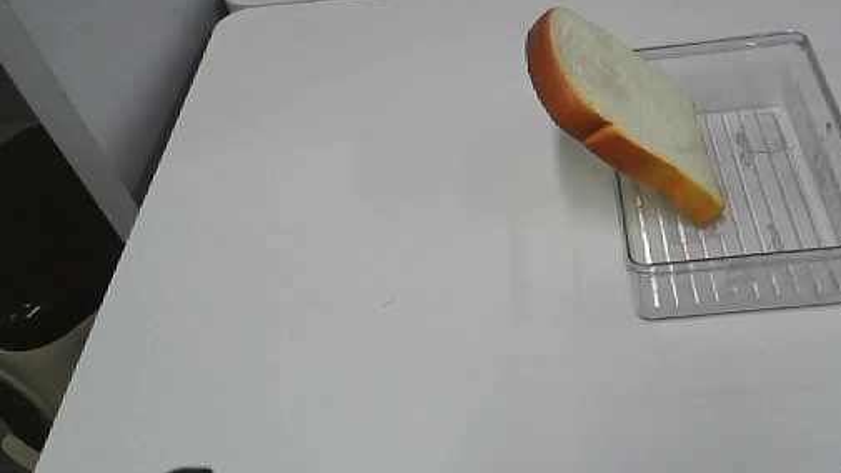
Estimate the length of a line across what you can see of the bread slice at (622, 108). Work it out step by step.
True span ≈ 14.0 cm
Edge pixels: (526, 37), (719, 180)
Span in pixels = √((719 - 526)² + (180 - 37)²) = 240 px
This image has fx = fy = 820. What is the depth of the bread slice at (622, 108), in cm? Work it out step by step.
Depth = focal length × true span / span in pixels = 820 × 14.0 / 240 = 47.8 cm
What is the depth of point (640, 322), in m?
0.45
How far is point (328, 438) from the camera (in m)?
0.42
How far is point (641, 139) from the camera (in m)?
0.44
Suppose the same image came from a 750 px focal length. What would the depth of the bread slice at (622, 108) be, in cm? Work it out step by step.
Depth = focal length × true span / span in pixels = 750 × 14.0 / 240 = 43.8 cm
